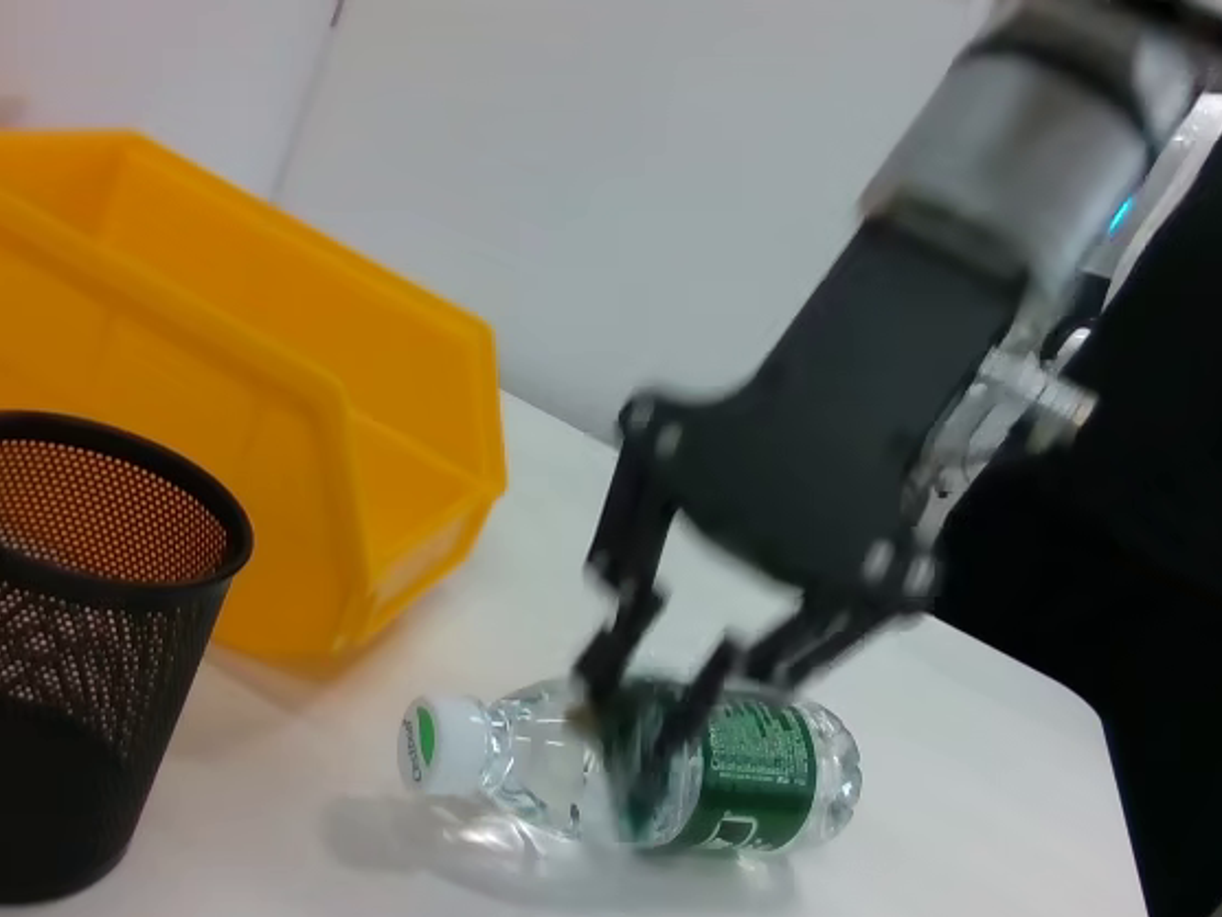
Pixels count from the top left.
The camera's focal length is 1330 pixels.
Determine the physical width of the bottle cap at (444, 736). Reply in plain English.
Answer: The bottle cap at (444, 736) has a width of 3.1 cm.
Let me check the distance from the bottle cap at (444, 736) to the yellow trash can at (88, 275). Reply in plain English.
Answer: Measured point to point, the bottle cap at (444, 736) and the yellow trash can at (88, 275) are 19.0 cm apart.
